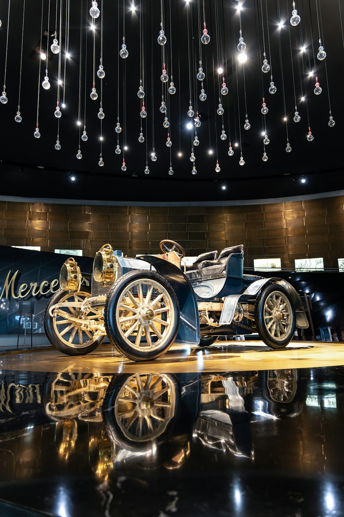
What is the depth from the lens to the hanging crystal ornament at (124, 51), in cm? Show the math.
Edge pixels: (122, 44), (126, 58)
Real size across the line of sight ~ 16.9 cm
Apparent size = sqrt((126 - 122)**2 + (58 - 44)**2) = 15 px
Focal length ~ 340 px
Depth = focal length * real size / apparent size = 340 * 16.9 / 15 = 383.1 cm
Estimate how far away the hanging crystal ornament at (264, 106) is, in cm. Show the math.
Edge pixels: (264, 97), (264, 115)
Real size across the line of sight ~ 29.1 cm
Apparent size = 115 - 97 = 18 px
Depth = focal length * real size / apparent size = 340 * 29.1 / 18 = 549.7 cm
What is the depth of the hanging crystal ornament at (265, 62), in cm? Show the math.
Edge pixels: (265, 51), (265, 73)
Real size across the line of sight ~ 26.5 cm
Apparent size = 73 - 51 = 22 px
Depth = focal length * real size / apparent size = 340 * 26.5 / 22 = 409.5 cm
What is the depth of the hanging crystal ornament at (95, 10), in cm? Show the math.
Edge pixels: (94, 0), (94, 19)
Real size across the line of sight ~ 18.2 cm
Apparent size = 19 - 0 = 19 px
Depth = focal length * real size / apparent size = 340 * 18.2 / 19 = 325.7 cm
